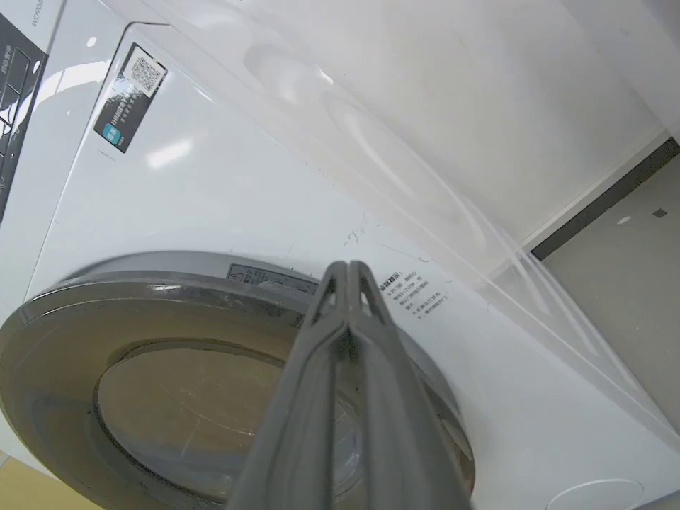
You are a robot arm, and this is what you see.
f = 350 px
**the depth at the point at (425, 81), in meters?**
It's 0.640 meters away.

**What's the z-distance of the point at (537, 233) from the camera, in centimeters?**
77.6 centimeters, roughly.

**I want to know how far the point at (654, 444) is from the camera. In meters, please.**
The point at (654, 444) sits about 0.351 meters away.

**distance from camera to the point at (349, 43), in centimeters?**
I'd say 61.5 centimeters.

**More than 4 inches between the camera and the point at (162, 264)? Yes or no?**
Yes.

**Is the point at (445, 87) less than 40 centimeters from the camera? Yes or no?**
No.

